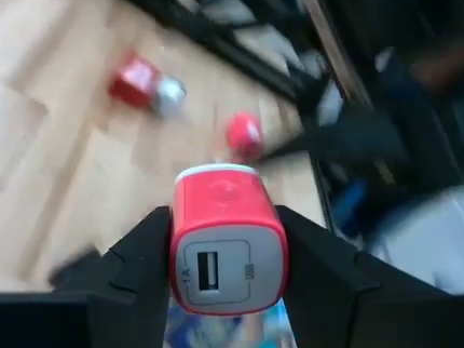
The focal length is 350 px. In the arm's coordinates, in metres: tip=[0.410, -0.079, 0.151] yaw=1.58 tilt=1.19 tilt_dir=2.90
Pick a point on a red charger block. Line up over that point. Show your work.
Red charger block: at (227, 238)
Going straight down, the gripper lands at: (225, 219)
Gap right in the image: about -0.013 m
Gap up in the image: about -0.020 m
Image right, in the arm's axes = (cos(yaw), sin(yaw)) = (cos(1.58), sin(1.58)) = (-0.009, 1.000)
Image up, in the arm's axes = (-sin(yaw), cos(yaw)) = (-1.000, -0.009)
Move = gap right * image right + gap up * image up = -0.013 * (-0.009, 1.000) + (-0.020) * (-1.000, -0.009) = (0.020, -0.013) m
New position = tip + move = (0.410, -0.079) + (0.020, -0.013) = (0.430, -0.092) m
Length of the move = sqrt(0.020^2 + (-0.013)^2) = 0.024 m
Already lined up (within 0.02 m)? 0.024 >= 0.02, so no
